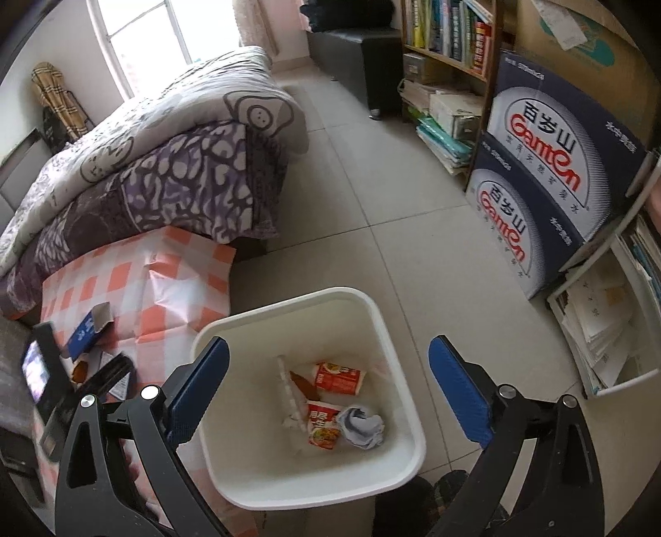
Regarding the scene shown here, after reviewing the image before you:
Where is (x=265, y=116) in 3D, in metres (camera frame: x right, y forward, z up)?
(-0.128, 0.422, 0.301)

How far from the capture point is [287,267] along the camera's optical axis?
62.5 centimetres

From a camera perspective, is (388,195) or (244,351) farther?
(388,195)

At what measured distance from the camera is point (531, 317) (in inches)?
18.41

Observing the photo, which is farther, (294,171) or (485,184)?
(294,171)

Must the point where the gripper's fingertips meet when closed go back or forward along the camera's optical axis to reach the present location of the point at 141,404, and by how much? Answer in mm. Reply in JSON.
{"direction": "back", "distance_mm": 73}

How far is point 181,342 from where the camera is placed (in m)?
0.27

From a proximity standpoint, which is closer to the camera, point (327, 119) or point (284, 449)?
point (284, 449)

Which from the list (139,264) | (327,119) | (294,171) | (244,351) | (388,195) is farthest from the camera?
(327,119)

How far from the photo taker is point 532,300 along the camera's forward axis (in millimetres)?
487

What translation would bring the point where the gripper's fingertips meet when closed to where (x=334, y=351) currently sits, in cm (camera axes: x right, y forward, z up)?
(0.5, 27.3, -9.5)

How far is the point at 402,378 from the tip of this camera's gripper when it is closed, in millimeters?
134

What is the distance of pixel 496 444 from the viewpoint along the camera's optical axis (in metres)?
0.04

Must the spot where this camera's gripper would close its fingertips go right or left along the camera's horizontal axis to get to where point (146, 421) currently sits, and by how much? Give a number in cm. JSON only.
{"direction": "left", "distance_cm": 5.5}

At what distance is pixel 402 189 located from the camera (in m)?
0.72

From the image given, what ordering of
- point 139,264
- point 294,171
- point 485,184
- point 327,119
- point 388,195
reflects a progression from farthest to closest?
1. point 327,119
2. point 294,171
3. point 388,195
4. point 485,184
5. point 139,264

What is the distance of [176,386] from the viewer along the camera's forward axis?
0.232ft

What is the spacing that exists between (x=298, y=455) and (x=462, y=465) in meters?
0.33

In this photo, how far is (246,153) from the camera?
415 mm

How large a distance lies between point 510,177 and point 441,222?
0.24 m

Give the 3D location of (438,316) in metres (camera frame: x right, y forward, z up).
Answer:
(0.235, 0.515, -0.100)

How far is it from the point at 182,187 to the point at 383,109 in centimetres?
89.9

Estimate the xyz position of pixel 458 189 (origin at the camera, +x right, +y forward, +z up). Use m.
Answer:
(0.402, 0.700, 0.254)

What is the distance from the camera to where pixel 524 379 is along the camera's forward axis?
40.2 centimetres

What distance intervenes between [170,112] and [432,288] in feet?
2.24

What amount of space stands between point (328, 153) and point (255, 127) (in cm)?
48.5

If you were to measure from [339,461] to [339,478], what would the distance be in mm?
119
